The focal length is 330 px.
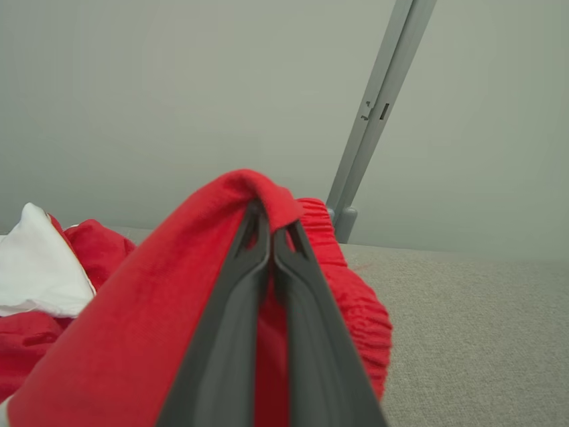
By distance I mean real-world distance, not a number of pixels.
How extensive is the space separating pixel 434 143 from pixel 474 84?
126mm

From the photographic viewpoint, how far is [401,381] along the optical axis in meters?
0.30

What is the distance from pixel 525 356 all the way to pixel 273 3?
0.54m

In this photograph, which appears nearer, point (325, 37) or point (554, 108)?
point (325, 37)

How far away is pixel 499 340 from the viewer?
0.36 meters

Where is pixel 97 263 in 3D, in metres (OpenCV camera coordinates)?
(-0.166, 0.045, 0.278)

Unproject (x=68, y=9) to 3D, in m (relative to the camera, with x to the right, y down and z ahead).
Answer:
(-0.283, -0.268, 0.383)

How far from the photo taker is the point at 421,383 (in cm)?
30.0

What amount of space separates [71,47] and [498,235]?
3.290ft

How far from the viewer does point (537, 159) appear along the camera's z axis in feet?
2.41

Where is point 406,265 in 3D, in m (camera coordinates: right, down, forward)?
(0.156, 0.067, 0.437)

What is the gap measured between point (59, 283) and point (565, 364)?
491mm

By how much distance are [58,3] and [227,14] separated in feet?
0.73

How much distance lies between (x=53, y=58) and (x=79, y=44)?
43 millimetres

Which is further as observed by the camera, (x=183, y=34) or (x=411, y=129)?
(x=411, y=129)

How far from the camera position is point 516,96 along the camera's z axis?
0.63 meters

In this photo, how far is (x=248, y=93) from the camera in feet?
1.75

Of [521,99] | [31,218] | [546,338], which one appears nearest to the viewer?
[31,218]

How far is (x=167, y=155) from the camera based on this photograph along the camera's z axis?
0.57 m

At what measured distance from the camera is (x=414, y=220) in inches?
31.21

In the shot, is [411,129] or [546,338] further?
[411,129]

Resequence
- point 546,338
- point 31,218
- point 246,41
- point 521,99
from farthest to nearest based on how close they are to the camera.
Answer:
point 521,99
point 246,41
point 546,338
point 31,218

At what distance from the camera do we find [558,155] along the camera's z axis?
28.93 inches
